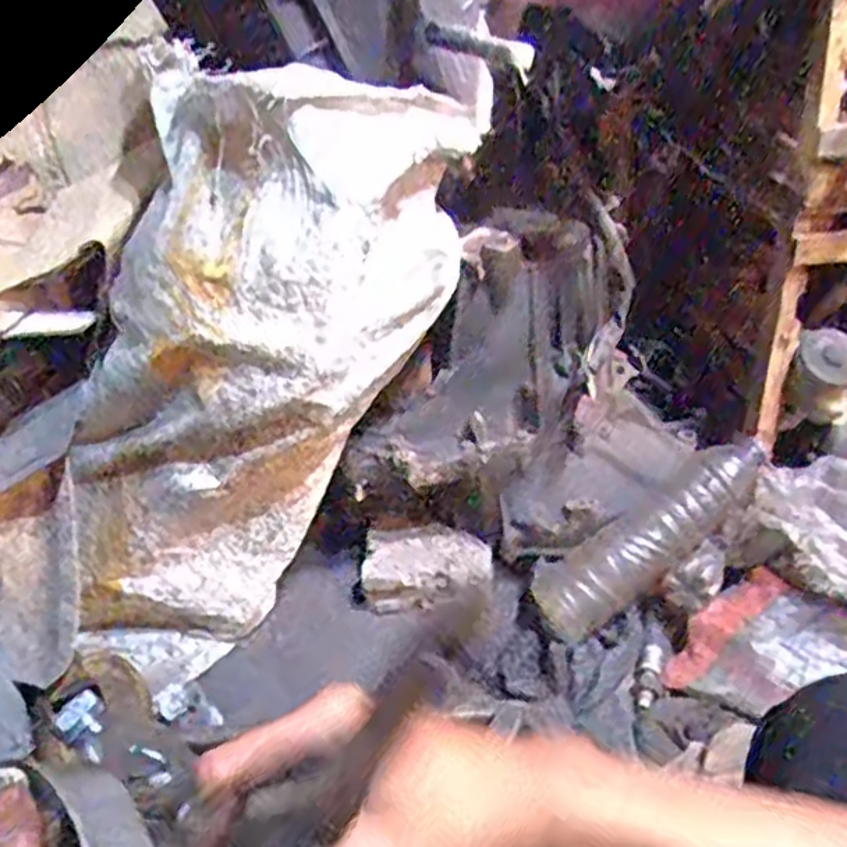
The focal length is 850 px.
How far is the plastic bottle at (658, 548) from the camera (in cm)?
99.5
